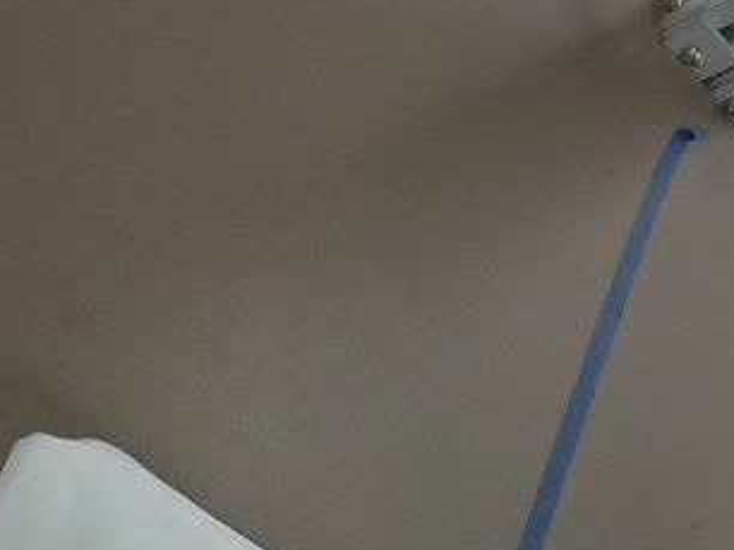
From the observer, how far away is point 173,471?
1.021 ft

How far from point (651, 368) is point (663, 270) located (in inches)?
1.85

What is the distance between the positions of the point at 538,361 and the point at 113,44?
0.191m

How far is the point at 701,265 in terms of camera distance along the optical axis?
0.502 meters

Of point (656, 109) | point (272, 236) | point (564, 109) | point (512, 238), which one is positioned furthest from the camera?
point (656, 109)

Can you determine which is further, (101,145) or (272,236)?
(272,236)

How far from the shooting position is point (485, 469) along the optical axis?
387 millimetres

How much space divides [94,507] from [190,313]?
68 millimetres

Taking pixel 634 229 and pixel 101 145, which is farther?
pixel 634 229

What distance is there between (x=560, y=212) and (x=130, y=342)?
203mm

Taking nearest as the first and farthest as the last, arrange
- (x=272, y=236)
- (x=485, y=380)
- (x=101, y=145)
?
(x=101, y=145)
(x=272, y=236)
(x=485, y=380)

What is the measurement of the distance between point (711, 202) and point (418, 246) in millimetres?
183

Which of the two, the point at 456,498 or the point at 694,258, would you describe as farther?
the point at 694,258

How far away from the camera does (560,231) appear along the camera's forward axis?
1.473 ft

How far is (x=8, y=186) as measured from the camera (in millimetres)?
304

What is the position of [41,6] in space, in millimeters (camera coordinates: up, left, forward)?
(80, 96, 329)

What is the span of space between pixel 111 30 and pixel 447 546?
0.644 feet

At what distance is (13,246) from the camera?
0.300 metres

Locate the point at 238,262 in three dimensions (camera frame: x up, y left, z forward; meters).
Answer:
(0.004, 0.040, 0.346)

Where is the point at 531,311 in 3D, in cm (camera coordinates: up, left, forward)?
(-1.4, -6.1, 42.4)

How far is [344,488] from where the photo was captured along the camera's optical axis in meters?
0.346

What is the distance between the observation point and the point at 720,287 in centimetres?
50.6

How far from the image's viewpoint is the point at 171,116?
34.7 centimetres
